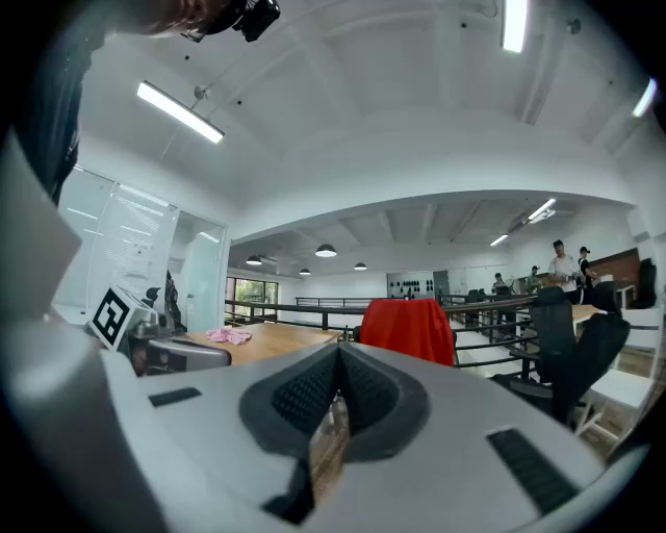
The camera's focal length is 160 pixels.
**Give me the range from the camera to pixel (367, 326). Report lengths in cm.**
The camera is 69.7 cm from pixel (367, 326).

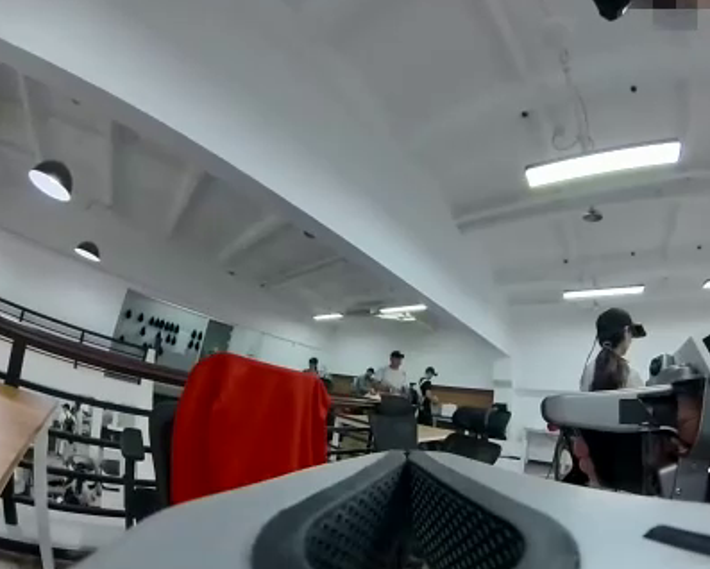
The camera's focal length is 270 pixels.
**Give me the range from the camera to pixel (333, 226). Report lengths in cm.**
The camera is 216.5 cm from pixel (333, 226).

